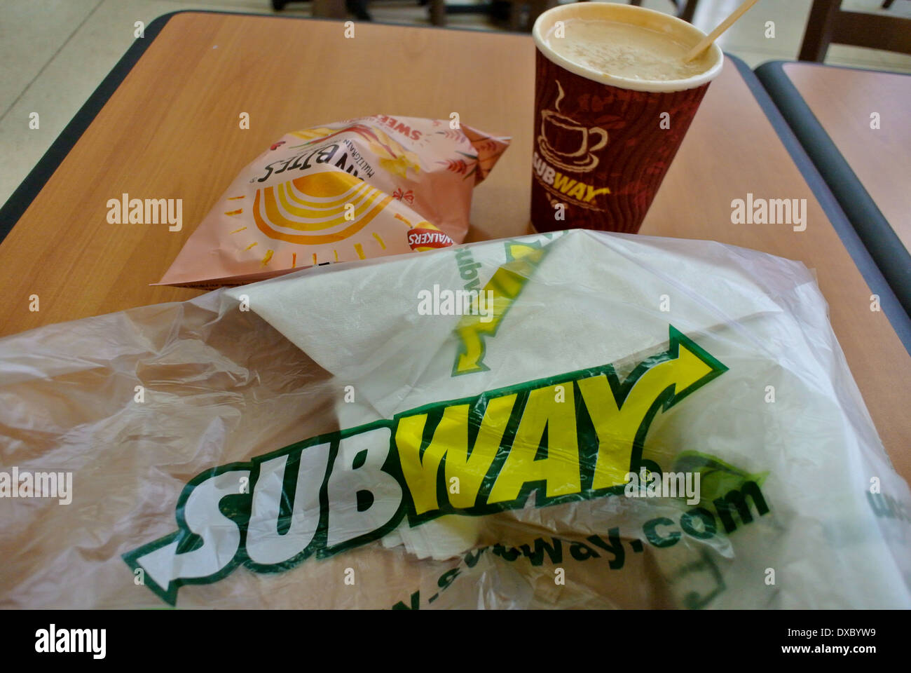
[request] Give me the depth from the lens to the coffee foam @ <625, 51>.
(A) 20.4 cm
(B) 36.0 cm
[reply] B
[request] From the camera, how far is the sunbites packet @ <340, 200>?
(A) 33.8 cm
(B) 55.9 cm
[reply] A
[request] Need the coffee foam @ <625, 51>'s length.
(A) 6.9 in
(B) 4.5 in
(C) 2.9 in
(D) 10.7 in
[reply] C
